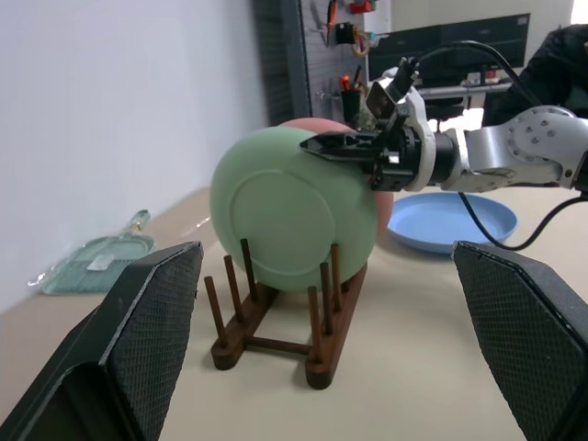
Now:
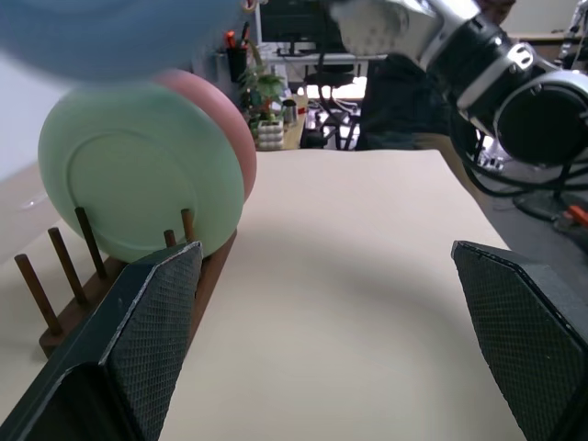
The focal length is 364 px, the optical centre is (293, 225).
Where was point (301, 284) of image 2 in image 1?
[439, 318]
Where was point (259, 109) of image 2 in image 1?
hidden
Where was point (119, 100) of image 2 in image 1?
[280, 146]
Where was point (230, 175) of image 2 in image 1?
[372, 210]
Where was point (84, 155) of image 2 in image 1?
[247, 193]
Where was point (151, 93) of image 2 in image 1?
[306, 139]
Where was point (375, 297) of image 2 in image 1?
hidden
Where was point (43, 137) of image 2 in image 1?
[215, 179]
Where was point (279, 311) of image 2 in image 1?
[419, 343]
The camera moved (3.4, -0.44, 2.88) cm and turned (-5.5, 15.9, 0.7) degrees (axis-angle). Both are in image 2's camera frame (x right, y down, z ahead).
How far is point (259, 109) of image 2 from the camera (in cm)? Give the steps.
Same point in image 1: hidden, so can't triangulate
Estimated depth ≈ 122.1 cm
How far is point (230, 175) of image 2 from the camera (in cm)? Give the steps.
Same point in image 1: (372, 210)
Lens distortion: small
Without the rotation = (372, 210) rotated by (5.5, -15.9, -0.7) degrees = (270, 175)
Parallax in x = 270 - 230 = 40 px
Pixels from centre = 270 - 293 = -23 px
Depth = (focal length * move right - pixels from centre * move ahead) / parallax = (364 * 3.4 - (-23) * 2.88) / 40 = (1237.6 - (-66.24)) / 40 = 1303.84 / 40 = 32.6 cm
